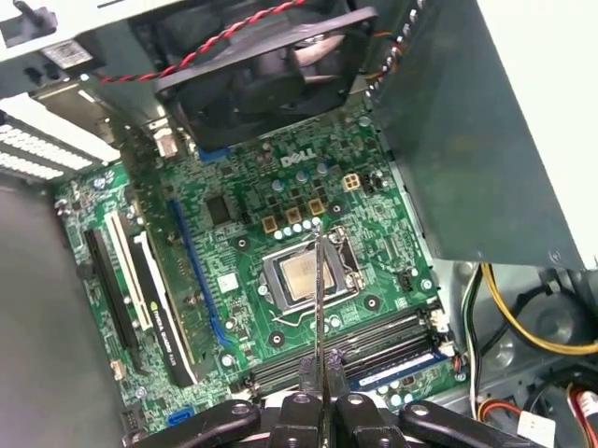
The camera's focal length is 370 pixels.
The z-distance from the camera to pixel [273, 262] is 10.6 inches.
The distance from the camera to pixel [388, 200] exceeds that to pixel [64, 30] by 6.2 inches.
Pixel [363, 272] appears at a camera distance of 10.9 inches.
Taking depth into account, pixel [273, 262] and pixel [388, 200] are 3.9 inches apart.
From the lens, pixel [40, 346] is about 8.4 inches away.
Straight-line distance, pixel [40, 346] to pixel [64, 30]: 7.0 inches.
